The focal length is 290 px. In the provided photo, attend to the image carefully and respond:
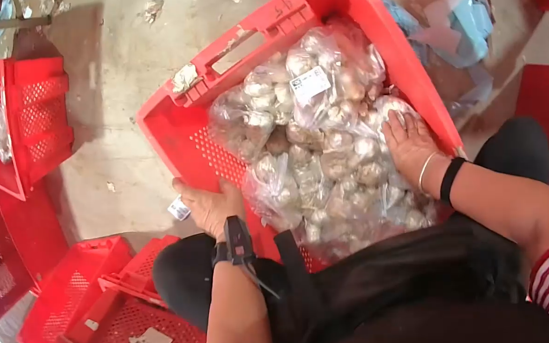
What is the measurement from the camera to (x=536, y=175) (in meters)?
0.339

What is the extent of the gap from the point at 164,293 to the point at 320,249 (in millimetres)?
367

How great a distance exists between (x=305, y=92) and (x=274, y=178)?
0.212 metres

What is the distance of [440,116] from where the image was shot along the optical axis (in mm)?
365

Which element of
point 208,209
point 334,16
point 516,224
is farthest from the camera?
point 334,16

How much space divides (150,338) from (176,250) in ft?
1.102

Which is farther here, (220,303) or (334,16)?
(334,16)

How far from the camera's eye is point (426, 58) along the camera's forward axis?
58.0cm

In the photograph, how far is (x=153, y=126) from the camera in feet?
1.559

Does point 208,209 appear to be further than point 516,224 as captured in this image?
Yes

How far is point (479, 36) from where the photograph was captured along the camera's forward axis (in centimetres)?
49.3

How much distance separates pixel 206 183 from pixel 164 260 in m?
0.162

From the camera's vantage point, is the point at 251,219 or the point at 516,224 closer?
the point at 516,224

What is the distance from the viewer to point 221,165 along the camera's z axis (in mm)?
578

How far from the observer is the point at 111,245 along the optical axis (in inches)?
37.46

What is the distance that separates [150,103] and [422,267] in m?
0.478

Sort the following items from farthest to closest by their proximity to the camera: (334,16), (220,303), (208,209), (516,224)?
(334,16) → (208,209) → (220,303) → (516,224)

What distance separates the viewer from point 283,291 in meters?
0.408

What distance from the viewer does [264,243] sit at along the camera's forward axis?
1.864 feet

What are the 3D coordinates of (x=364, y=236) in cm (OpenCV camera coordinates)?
(18.9, 14.3, 58.2)

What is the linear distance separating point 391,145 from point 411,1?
1.296ft

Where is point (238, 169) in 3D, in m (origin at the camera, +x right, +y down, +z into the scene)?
(-0.081, -0.004, 0.637)

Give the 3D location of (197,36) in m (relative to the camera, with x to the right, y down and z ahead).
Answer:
(-0.209, -0.338, 0.658)
